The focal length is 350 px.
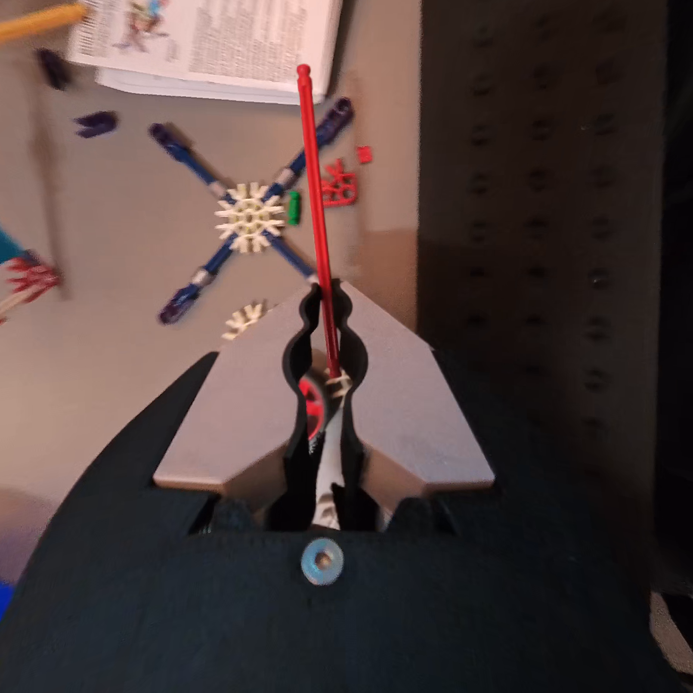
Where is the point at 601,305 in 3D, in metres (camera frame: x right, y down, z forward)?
(0.105, -0.019, 0.151)

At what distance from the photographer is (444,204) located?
15.7 centimetres

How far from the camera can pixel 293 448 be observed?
7.1 cm

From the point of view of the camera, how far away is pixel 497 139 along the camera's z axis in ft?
0.491

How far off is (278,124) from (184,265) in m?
0.096

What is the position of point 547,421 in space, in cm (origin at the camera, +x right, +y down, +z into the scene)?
(8.5, 3.1, 15.8)

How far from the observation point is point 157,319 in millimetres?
201

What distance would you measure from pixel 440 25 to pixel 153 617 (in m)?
0.218

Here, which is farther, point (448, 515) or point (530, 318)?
point (530, 318)

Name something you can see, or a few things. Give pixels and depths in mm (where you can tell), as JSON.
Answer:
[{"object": "long red rod", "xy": [314, 184], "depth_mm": 138}, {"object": "red wheel", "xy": [310, 404]}, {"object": "cream snowflake connector", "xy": [249, 218], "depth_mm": 185}, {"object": "red connector", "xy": [340, 189], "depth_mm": 175}, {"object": "dark perforated panel", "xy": [539, 175], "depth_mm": 149}]

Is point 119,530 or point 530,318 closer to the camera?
point 119,530

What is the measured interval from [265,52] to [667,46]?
177mm

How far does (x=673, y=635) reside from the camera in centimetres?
62.9

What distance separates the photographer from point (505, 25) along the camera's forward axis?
0.473 feet

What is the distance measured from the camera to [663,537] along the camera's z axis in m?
0.216

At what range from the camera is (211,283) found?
0.637 feet

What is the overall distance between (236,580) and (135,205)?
0.219m
